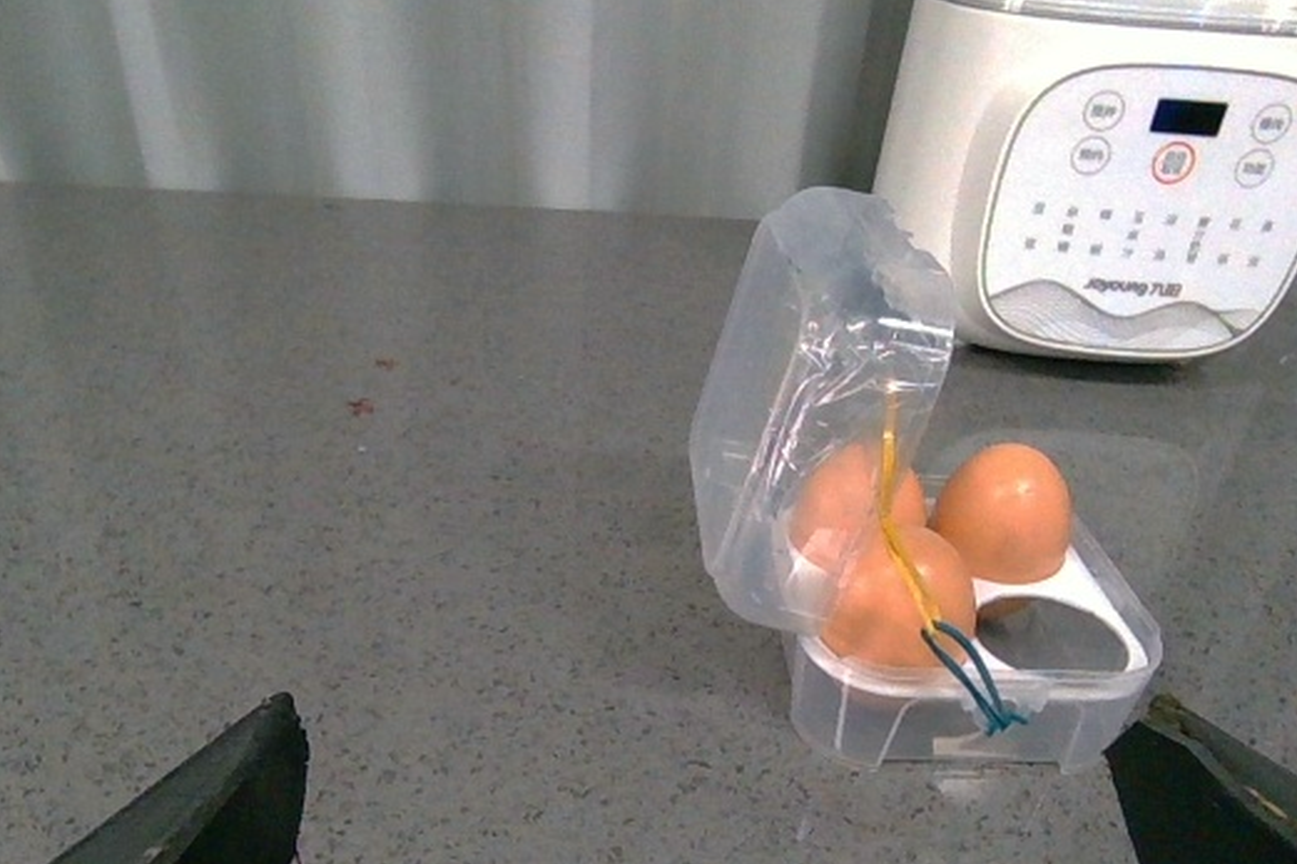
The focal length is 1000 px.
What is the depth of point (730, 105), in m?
0.690
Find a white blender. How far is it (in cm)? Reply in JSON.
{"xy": [1128, 83], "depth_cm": 42.5}
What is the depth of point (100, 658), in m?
0.291
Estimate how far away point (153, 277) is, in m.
0.585
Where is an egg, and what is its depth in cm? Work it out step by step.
Position in the image: (1002, 509)
Edge pixels: (967, 464), (1056, 571)
Span in pixels = sqrt((1056 - 967)^2 + (571 - 464)^2) = 139 px
True span ≈ 4.1 cm
Distance = focal length * true span / span in pixels = 1000 * 4.1 / 139 = 29.5 cm
